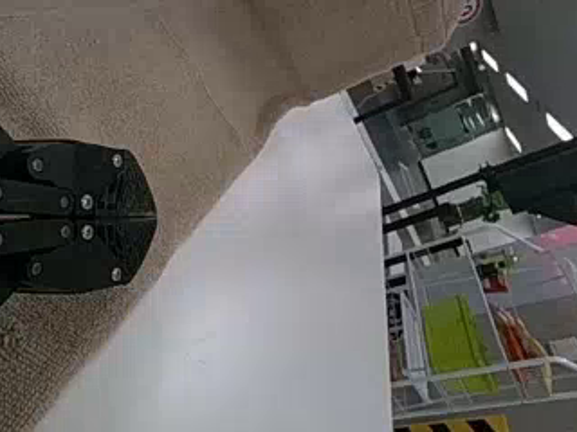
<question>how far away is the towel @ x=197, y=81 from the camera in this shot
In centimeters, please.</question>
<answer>33.9 cm</answer>
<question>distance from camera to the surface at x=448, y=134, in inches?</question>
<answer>360.1 in</answer>
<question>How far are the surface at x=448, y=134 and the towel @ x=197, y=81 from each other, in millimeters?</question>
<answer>9767 mm</answer>
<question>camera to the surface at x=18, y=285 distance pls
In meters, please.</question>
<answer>0.125 m</answer>
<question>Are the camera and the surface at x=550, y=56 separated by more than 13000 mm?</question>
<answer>no</answer>
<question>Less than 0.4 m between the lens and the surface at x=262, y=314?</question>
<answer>yes</answer>
